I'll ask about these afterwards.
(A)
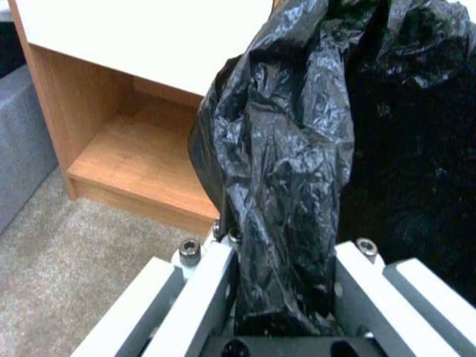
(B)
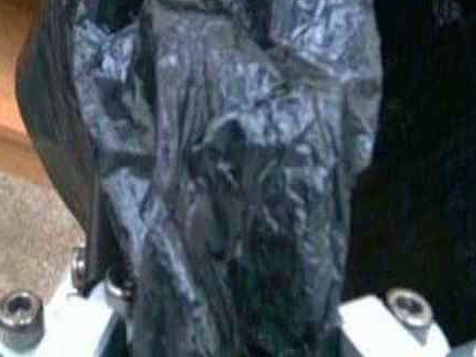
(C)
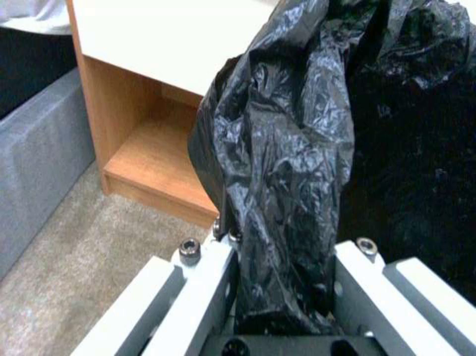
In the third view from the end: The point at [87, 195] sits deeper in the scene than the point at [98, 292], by 11 cm.
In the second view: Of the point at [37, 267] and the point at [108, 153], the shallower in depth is the point at [108, 153].
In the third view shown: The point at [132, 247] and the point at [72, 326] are 15 cm apart.
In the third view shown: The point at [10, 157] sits 42 cm from the camera.
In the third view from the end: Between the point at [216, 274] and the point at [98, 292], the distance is 47 cm.
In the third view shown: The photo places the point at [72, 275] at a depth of 48 cm.
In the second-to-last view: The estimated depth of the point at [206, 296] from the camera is 10 cm.
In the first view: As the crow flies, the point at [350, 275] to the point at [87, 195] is 62 cm.
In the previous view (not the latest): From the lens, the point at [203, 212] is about 10 cm away.
